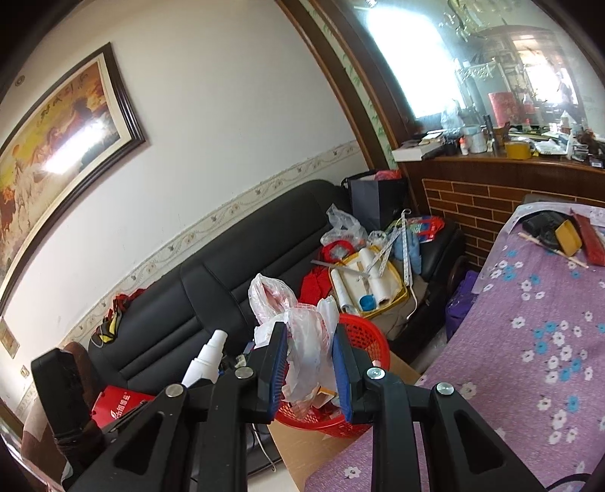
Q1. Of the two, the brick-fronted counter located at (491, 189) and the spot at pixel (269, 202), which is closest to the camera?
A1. The brick-fronted counter located at (491, 189)

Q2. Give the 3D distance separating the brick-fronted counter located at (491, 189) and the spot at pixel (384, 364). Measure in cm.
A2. 84 centimeters

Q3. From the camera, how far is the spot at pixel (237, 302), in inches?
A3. 42 inches

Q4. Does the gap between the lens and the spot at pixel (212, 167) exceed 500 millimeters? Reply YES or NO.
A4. YES

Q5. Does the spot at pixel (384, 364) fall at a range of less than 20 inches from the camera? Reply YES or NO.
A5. YES

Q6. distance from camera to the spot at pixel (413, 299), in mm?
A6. 740 millimeters

